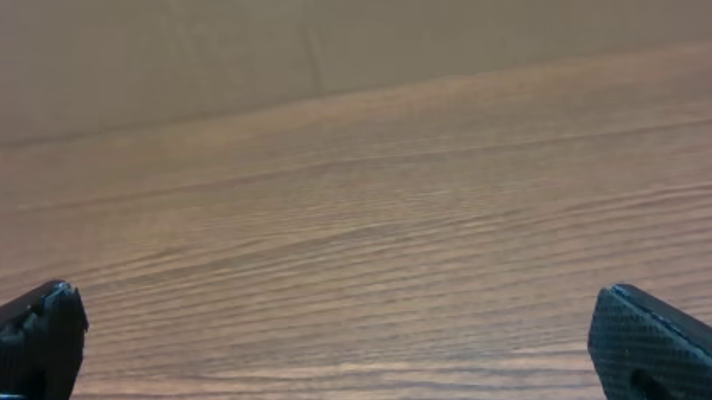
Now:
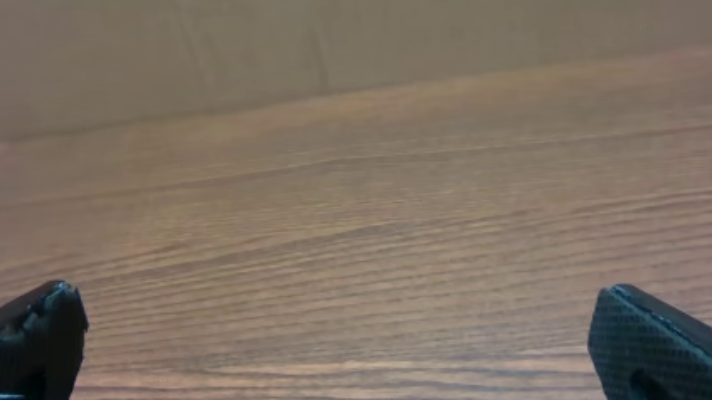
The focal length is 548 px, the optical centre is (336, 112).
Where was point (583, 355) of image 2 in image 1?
[578, 353]
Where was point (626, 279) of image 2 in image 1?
[622, 277]
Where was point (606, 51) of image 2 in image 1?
[597, 49]
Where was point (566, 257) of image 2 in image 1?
[559, 255]
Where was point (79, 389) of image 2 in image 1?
[76, 396]
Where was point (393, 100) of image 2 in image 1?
[386, 101]
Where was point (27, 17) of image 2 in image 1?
[18, 24]
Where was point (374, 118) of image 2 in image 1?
[367, 120]
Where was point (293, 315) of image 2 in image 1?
[289, 318]
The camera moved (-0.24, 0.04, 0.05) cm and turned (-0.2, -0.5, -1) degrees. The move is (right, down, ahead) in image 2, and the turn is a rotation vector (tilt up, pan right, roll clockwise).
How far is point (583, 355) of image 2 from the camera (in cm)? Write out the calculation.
Same point in image 1: (578, 353)
Lens distortion: small
Corrected for the turn = (578, 353) rotated by (0.2, 0.5, 1) degrees = (579, 356)
Shift in x = 579 - 583 = -4 px, too small to triangulate
Depth ≈ 28.1 cm
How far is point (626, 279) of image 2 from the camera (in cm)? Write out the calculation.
Same point in image 1: (622, 277)
Lens distortion: small
Corrected for the turn = (622, 277) rotated by (0.2, 0.5, 1) degrees = (625, 281)
Shift in y = 281 - 279 = 2 px, too small to triangulate
Depth ≈ 31.8 cm
